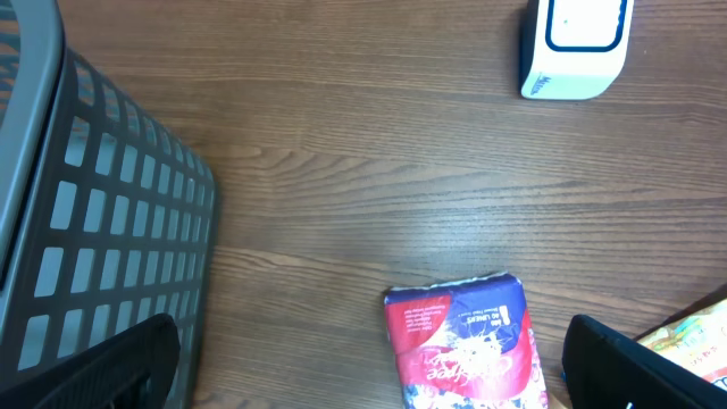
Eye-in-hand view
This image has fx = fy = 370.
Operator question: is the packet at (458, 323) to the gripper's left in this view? no
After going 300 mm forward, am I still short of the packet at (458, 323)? no
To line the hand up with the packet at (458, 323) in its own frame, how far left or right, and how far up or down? 88 mm to the right, then 178 mm down
